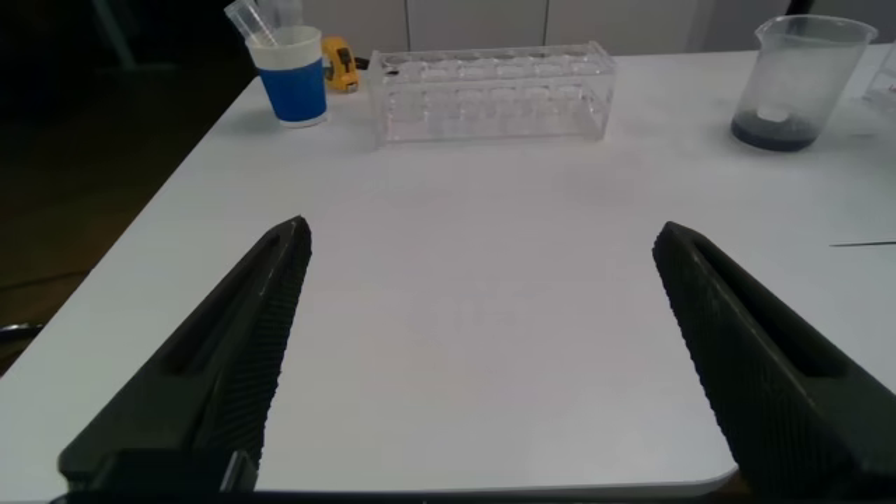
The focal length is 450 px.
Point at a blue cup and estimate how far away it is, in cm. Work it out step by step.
Location: (287, 63)
Opposite edges: (266, 88), (322, 67)
Size in the image = √((322 - 266)² + (88 - 67)²) = 60 px
Physical size ≈ 6.4 cm
Distance = focal length · physical size / size in the image = 450 · 6.4 / 60 = 48.0 cm
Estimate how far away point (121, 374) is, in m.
0.273
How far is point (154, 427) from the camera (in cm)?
6.5
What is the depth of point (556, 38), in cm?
127.9
